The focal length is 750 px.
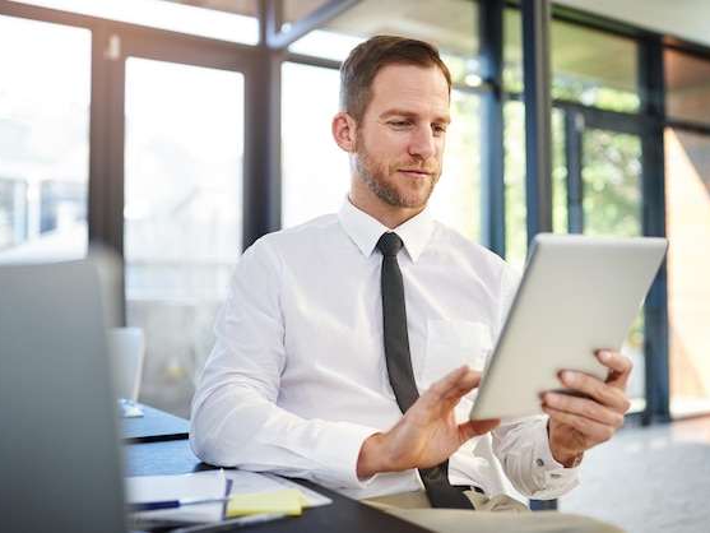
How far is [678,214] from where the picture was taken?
8.46 ft

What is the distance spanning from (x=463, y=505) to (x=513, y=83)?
3.71 meters

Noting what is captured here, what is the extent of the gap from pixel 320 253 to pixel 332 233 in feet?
0.18

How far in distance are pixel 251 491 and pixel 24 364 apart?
1.55 ft

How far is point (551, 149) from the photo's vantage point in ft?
7.87

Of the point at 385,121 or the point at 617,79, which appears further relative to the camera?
the point at 617,79

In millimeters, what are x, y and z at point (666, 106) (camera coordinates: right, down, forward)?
(1136, -584, 2711)

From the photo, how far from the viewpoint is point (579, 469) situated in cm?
126

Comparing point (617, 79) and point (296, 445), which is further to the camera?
point (617, 79)

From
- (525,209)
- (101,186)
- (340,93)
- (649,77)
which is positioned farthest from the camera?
(101,186)

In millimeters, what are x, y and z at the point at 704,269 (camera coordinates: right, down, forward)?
(1184, 11, 2514)

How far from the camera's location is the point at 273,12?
4.34 metres

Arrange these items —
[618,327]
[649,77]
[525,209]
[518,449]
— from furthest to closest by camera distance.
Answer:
1. [649,77]
2. [525,209]
3. [518,449]
4. [618,327]

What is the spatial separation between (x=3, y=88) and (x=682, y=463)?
11.2 feet

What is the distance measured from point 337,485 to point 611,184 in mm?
2553

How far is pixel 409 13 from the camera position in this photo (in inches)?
172

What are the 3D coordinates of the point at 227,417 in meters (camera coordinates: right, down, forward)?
(-0.20, 0.23, 1.15)

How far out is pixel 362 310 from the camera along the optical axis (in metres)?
1.39

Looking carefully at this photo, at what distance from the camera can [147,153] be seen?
400 cm

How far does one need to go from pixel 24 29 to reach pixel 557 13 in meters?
2.56

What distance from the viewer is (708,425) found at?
8.39ft

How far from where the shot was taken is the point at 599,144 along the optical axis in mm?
3356

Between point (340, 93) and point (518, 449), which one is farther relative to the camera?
point (340, 93)
